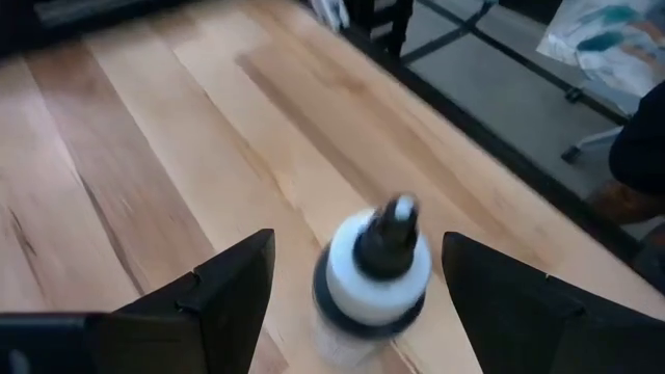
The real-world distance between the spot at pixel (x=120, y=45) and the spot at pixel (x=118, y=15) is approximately 3.4 centimetres.
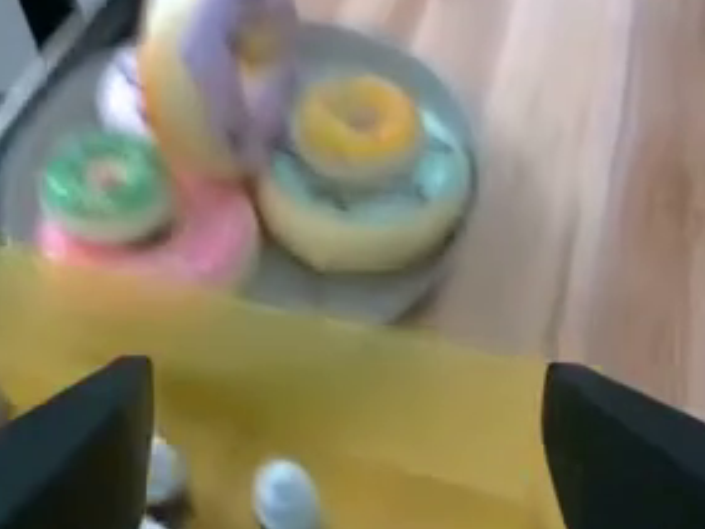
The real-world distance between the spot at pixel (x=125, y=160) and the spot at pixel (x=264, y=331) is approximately 9.8 centimetres.
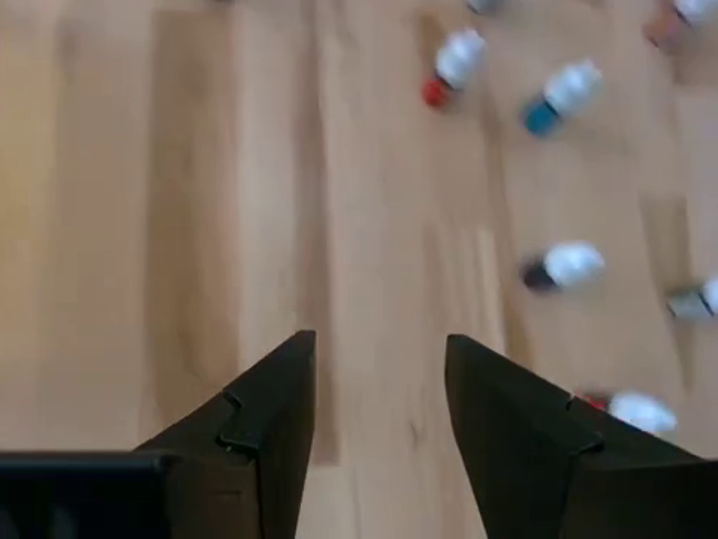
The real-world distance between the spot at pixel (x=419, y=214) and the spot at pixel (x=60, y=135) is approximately 17.7 centimetres.
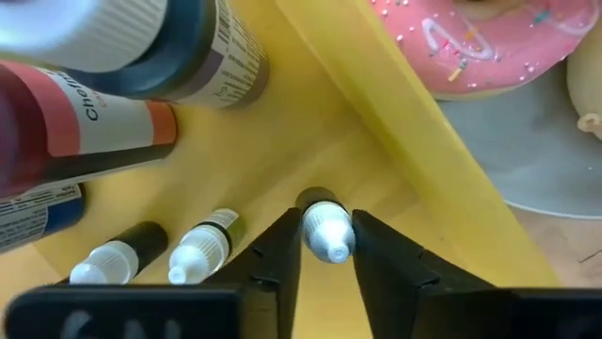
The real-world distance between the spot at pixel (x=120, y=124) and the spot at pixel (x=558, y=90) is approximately 16.2 centimetres.
